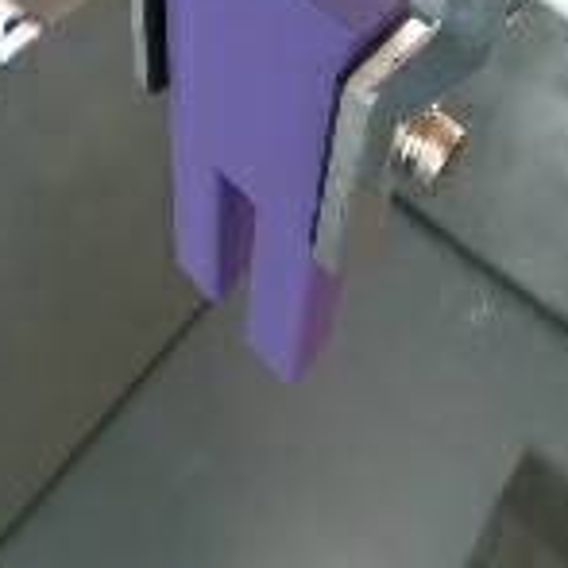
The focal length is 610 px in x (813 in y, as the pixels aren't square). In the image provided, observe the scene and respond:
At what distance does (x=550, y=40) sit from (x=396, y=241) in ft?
0.59

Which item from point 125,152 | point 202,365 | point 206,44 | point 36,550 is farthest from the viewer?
point 202,365

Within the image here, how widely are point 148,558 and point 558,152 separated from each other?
1.357 ft

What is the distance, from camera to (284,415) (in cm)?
48.2

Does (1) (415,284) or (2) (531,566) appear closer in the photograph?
(2) (531,566)

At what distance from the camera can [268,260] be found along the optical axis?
168mm

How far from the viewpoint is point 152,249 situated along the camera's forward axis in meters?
0.48

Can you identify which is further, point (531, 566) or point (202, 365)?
point (202, 365)

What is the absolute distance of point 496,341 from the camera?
0.53 m

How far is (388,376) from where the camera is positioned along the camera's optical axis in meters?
0.51

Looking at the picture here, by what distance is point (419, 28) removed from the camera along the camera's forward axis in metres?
0.11

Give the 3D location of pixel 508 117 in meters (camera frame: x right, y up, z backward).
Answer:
(0.195, 0.110, -0.552)

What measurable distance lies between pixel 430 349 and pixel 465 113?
0.17 m

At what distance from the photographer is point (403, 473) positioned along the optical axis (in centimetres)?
46.8

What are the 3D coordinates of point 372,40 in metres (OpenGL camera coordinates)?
(0.016, 0.034, -0.113)

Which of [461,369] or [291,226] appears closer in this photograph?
[291,226]

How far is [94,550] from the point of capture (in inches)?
16.52

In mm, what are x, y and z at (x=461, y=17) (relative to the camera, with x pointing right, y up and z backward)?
(28, 32, -98)

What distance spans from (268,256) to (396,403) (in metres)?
0.35

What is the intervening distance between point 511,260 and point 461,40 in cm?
47.9

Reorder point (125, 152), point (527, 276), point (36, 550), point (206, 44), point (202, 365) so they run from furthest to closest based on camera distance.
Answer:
point (527, 276)
point (202, 365)
point (125, 152)
point (36, 550)
point (206, 44)

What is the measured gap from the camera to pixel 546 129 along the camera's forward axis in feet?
1.77

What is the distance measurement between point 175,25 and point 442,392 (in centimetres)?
40.5
